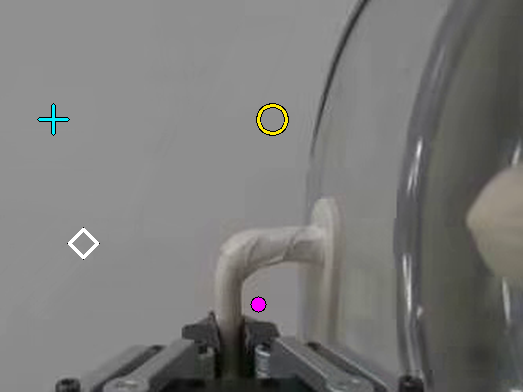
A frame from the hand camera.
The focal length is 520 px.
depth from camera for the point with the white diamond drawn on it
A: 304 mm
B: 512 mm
B: 512 mm
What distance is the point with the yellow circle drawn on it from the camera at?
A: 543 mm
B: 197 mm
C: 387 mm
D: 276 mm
A: 543 mm
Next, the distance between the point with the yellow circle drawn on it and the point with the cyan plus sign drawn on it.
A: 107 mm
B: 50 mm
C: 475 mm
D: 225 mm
D: 225 mm
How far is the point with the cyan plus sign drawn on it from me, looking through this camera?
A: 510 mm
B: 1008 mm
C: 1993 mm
A: 510 mm
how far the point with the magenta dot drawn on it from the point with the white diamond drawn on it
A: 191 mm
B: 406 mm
A: 191 mm
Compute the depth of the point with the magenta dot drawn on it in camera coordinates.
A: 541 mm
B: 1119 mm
A: 541 mm
